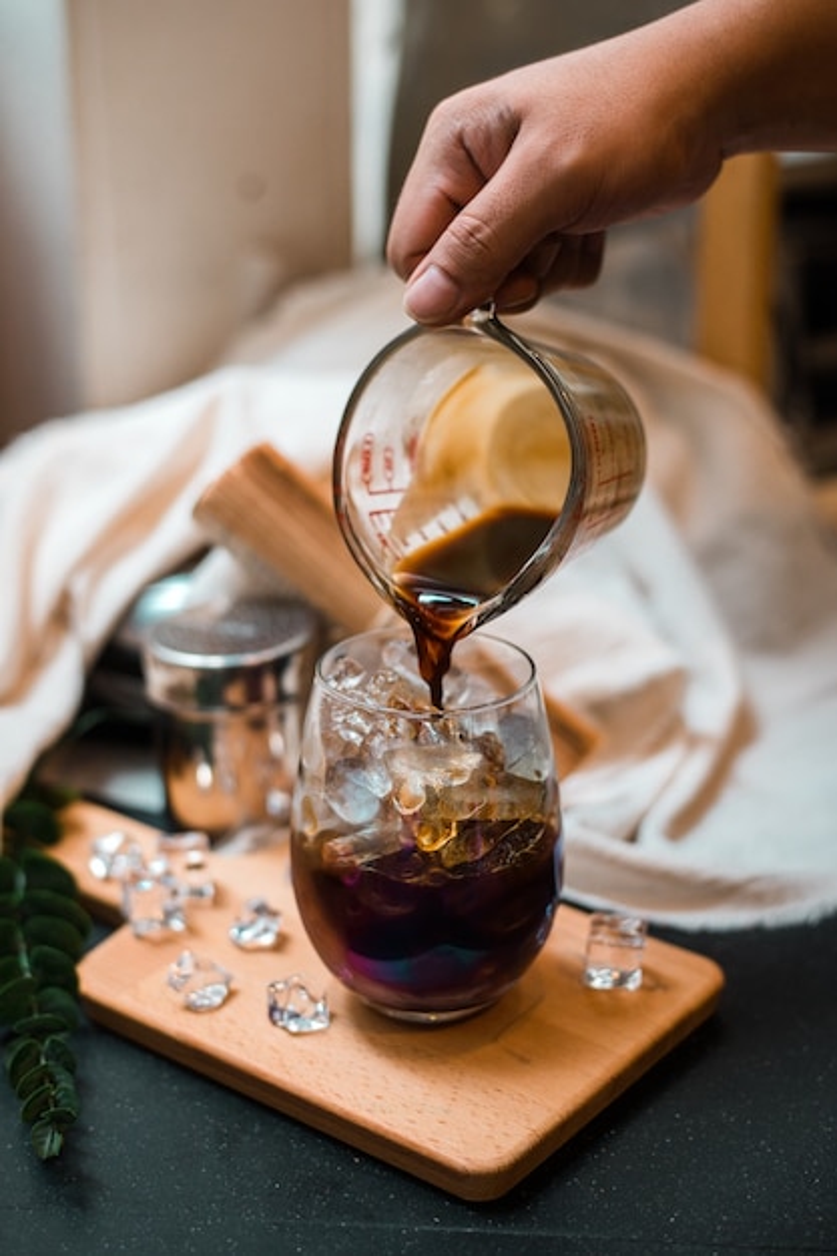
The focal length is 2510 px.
Length of the straight line joining the metal jar lid at pixel [229, 655] and the glass measuring pitcher at pixel [478, 470]? (Unit: centimetres) Roughly is fine.
Around 12 centimeters.

Find the distance between the glass measuring pitcher and the camera. (Unit: centimetres) Roughly is fine.
Around 82 centimeters.

Estimate the distance from the camera to pixel [49, 123]. (Unit: centimetres) Roughly is fine.
Around 108 centimeters.

What's the range from the camera to pixel [89, 510]? (Unit: centimetres) Roughly is fine.
Around 98 centimeters.

Need depth of the metal jar lid from the camera. (Unit: centimetres) Roughly is fine.
Around 88 centimeters.

For the wooden cutting board and pixel [45, 478], which is farther from the camera?
Pixel [45, 478].

How far is the stemless glass tumbler from where the picture was taken? (Unit: centimetres) Roughly is fine.
Around 72 centimeters.

